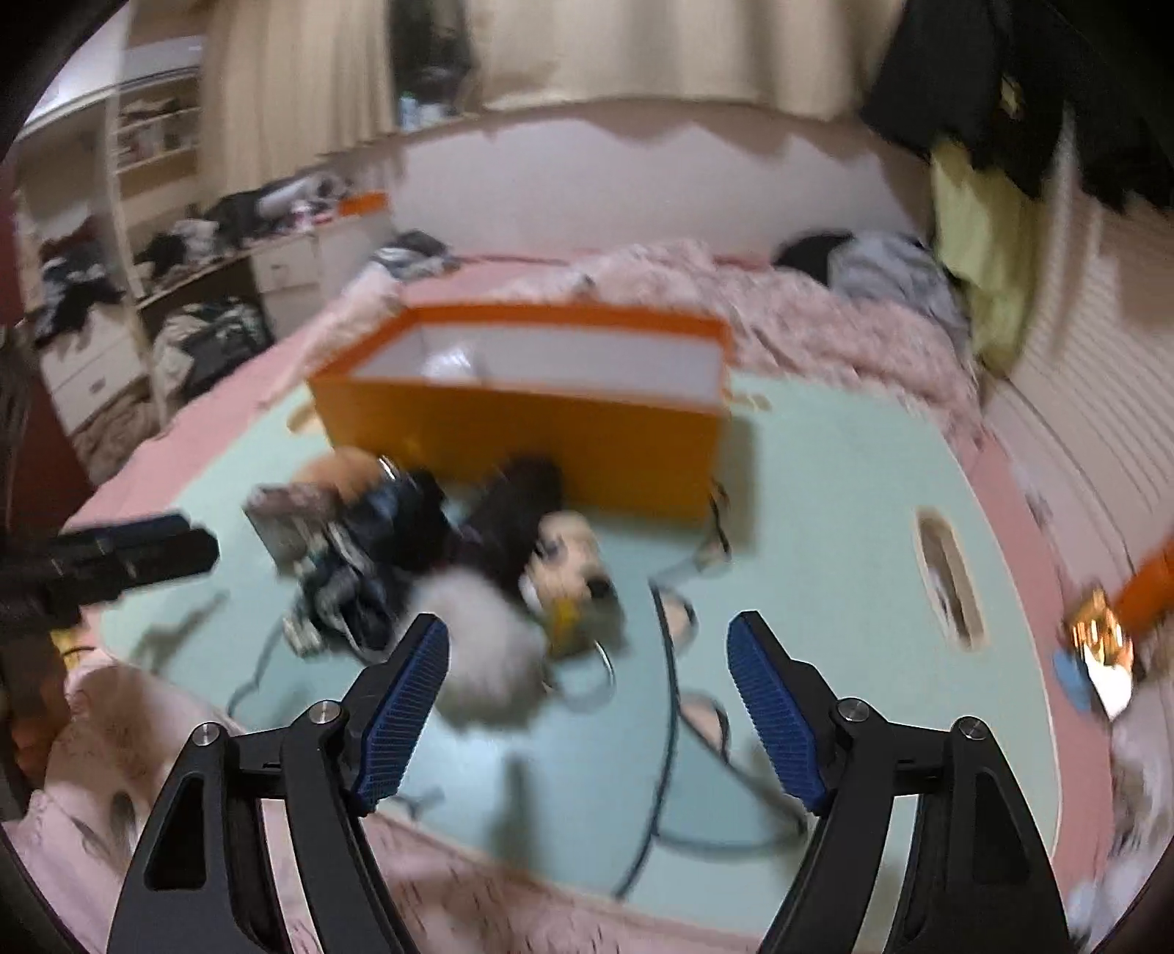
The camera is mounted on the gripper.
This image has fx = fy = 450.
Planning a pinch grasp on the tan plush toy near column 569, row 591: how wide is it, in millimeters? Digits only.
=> 34
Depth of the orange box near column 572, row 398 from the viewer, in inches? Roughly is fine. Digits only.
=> 8
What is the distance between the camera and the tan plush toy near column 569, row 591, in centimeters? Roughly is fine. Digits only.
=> 16
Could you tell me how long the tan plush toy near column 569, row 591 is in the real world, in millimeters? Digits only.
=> 56
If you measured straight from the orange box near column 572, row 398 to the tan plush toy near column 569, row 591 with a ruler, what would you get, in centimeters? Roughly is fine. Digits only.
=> 8
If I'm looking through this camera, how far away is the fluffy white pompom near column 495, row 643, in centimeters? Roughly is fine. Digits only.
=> 15
